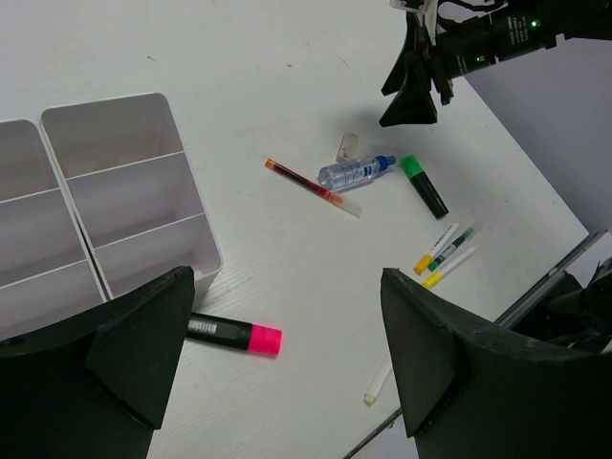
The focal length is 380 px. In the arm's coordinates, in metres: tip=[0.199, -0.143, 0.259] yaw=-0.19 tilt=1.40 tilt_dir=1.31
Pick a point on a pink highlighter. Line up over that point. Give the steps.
Pink highlighter: at (247, 337)
Going straight down, the gripper lands at: (194, 368)
Error right in the image ~ 0.044 m
Error up in the image ~ 0.031 m
Image right, in the arm's axes = (cos(yaw), sin(yaw)) = (cos(-0.19), sin(-0.19)) = (0.982, -0.189)
Image up, in the arm's axes = (-sin(yaw), cos(yaw)) = (0.189, 0.982)
Move = error right * image right + error up * image up = 0.044 * (0.982, -0.189) + 0.031 * (0.189, 0.982) = (0.049, 0.022) m
Goal = tip + move = (0.199, -0.143) + (0.049, 0.022) = (0.248, -0.121) m
Distance to move = sqrt(0.049**2 + 0.022**2) = 0.054 m
Lined up before the move (within 0.02 m)? 0.054 >= 0.02, so no
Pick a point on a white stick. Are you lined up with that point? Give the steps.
White stick: at (379, 384)
Going straight down, the gripper lands at: (194, 368)
Error right in the image ~ 0.199 m
Error up in the image ~ -0.006 m
Image right, in the arm's axes = (cos(yaw), sin(yaw)) = (cos(-0.19), sin(-0.19)) = (0.982, -0.189)
Image up, in the arm's axes = (-sin(yaw), cos(yaw)) = (0.189, 0.982)
Move = error right * image right + error up * image up = 0.199 * (0.982, -0.189) + (-0.006) * (0.189, 0.982) = (0.194, -0.044) m
Goal = tip + move = (0.199, -0.143) + (0.194, -0.044) = (0.393, -0.187) m
Distance to move = sqrt(0.194**2 + (-0.044)**2) = 0.199 m
Lined up (within 0.02 m)? 0.199 >= 0.02, so no
